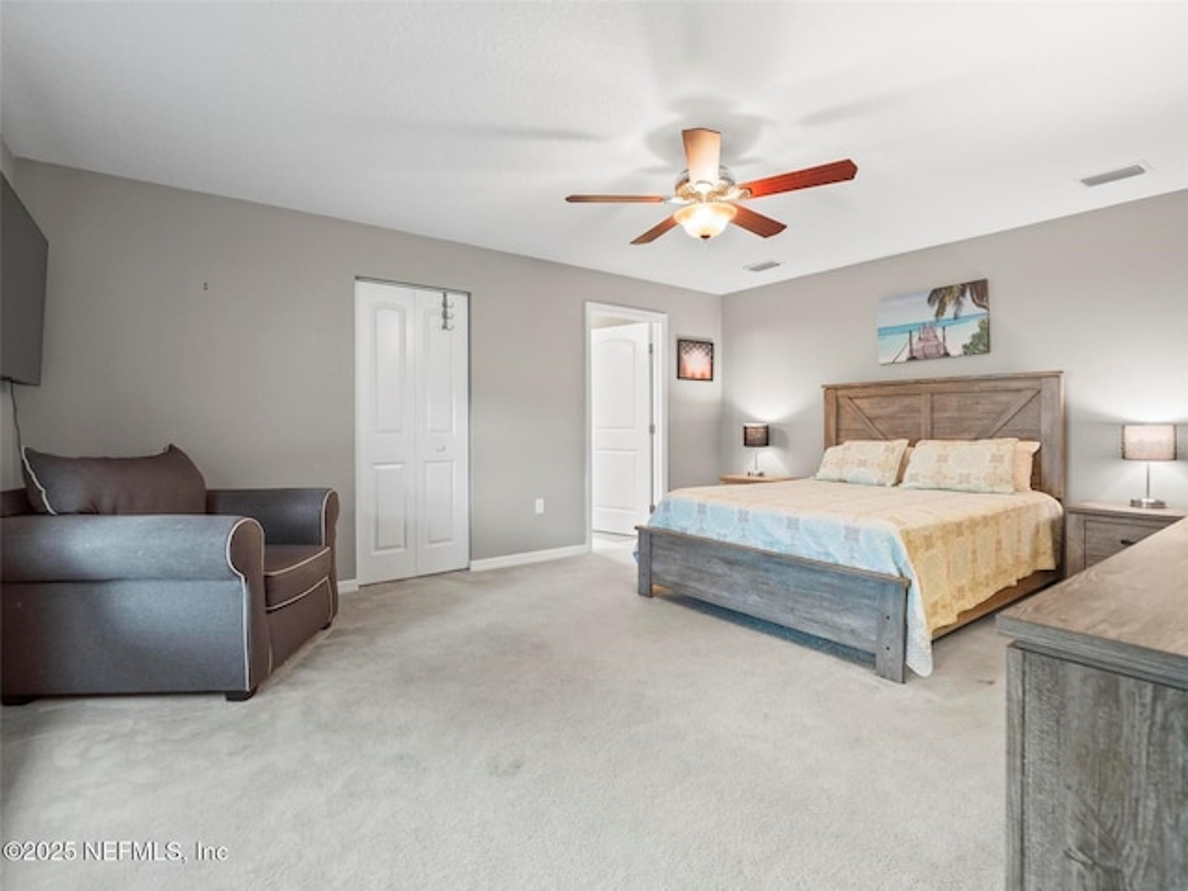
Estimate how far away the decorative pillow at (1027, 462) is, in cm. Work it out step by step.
Edges: (1028, 439), (1023, 492)
Real size ~ 33.9 cm
Size in the image = sqrt((1028 - 1023)**2 + (492 - 439)**2) = 53 px
Focal length ~ 600 px
Distance = focal length * real size / size in the image = 600 * 33.9 / 53 = 383.8 cm
